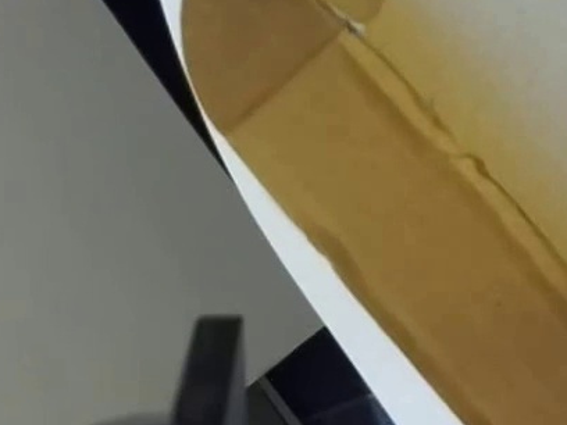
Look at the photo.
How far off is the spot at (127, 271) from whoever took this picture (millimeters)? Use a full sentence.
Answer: Relative to the camera, the spot at (127, 271) sits at a depth of 1465 mm.
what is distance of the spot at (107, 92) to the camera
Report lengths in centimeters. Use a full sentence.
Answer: The camera is separated from the spot at (107, 92) by 151.7 cm.
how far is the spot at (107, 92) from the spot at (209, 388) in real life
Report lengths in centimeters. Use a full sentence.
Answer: A straight line from the spot at (209, 388) to the spot at (107, 92) would be 142.2 cm long.
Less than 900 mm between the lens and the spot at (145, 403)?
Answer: no
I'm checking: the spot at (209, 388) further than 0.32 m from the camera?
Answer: no
